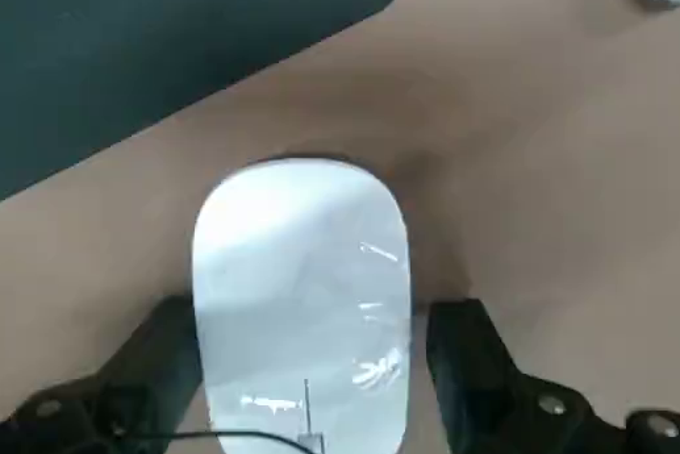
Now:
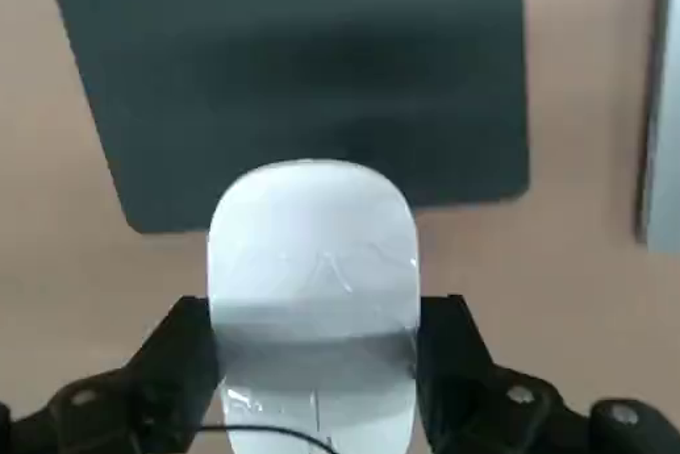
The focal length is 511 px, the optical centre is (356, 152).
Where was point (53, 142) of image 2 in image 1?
out of view
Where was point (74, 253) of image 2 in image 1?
out of view
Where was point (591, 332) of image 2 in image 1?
[619, 209]
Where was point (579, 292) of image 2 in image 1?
[573, 144]
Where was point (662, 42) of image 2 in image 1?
out of view
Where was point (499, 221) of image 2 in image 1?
[380, 59]
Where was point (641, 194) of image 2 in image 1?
out of view
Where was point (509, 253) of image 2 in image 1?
[423, 113]
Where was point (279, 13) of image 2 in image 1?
out of view
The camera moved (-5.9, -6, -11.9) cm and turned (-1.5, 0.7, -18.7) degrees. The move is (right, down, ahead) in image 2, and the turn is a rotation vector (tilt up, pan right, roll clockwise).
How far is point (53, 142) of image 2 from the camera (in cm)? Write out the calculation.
Match in image 1: out of view, so can't triangulate
Estimated depth ≈ 25.7 cm
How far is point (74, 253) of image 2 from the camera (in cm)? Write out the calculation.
Match in image 1: out of view, so can't triangulate
Estimated depth ≈ 27.8 cm
